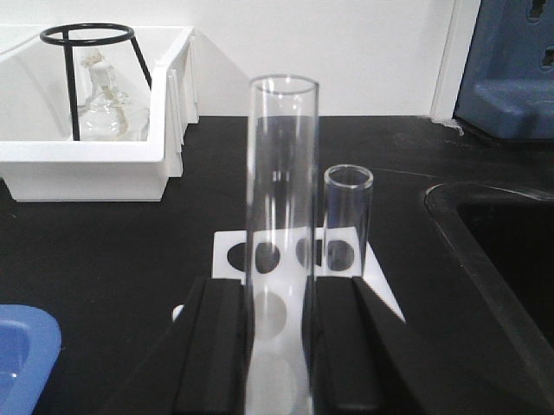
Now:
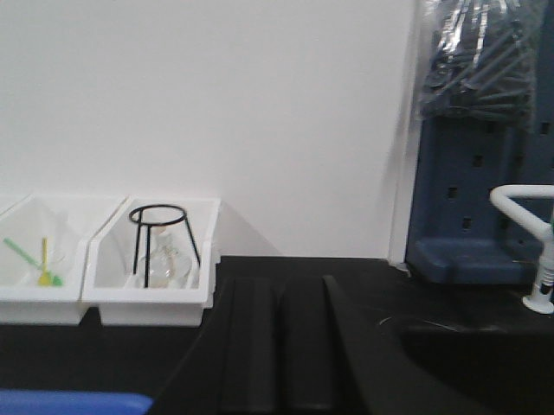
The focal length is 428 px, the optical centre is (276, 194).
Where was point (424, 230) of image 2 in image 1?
[489, 68]
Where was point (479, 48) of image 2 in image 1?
out of view
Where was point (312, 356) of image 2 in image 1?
on the gripper
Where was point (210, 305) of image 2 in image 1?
[178, 174]
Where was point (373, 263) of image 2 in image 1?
[410, 121]
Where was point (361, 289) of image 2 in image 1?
[396, 151]
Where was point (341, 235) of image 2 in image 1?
[367, 83]
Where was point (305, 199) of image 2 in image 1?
[317, 26]
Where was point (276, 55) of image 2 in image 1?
out of view
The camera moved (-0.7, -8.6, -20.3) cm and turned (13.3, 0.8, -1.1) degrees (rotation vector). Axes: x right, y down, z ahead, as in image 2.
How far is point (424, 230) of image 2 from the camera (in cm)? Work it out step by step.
Match in image 1: (489, 68)
Lens distortion: small
Without the rotation = (489, 68) rotated by (-13.3, -0.8, 1.1) degrees = (475, 175)
Disparity in y = 175 - 230 = -55 px
Pixels from centre = 175 - 194 = -19 px
Depth = (focal length * move down - pixels from centre * move ahead) / disparity = (428 * (-8.6) - (-19) * (-20.3)) / (-55) = (-3680.8 - 385.7) / (-55) = -4066.5 / (-55) = 73.9 cm
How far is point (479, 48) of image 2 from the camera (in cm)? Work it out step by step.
Match in image 1: out of view, so can't triangulate
Depth: about 61.4 cm
